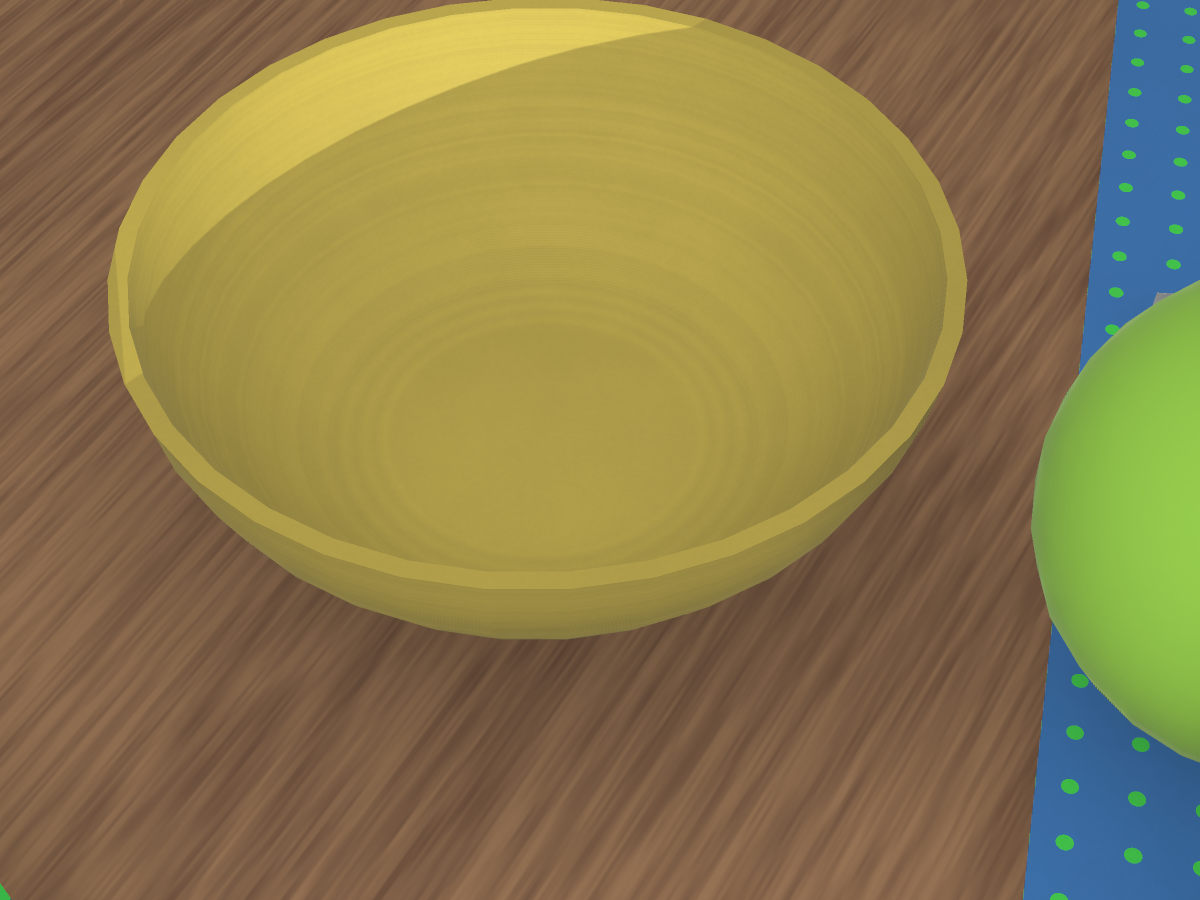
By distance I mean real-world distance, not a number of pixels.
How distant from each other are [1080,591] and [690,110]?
4.90 inches

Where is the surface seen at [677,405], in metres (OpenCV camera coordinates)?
(0.013, -0.008, 0.360)

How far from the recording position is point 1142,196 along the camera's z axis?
40.0cm

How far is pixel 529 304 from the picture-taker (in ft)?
1.23

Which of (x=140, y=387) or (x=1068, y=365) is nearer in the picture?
(x=140, y=387)

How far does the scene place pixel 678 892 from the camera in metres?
0.30

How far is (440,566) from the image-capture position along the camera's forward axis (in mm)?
285

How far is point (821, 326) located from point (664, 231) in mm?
38

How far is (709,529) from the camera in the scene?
1.118ft

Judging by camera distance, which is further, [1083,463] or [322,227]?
[322,227]

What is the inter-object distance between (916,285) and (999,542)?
4.5 centimetres

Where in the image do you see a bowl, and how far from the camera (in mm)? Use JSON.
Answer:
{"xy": [537, 312], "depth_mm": 375}

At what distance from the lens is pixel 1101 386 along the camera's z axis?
0.29m

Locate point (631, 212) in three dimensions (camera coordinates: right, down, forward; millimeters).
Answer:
(6, -42, 378)

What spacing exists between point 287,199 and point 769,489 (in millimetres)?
97

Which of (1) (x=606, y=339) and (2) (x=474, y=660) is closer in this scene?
(2) (x=474, y=660)

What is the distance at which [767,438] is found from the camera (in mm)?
352

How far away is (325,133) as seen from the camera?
366 mm
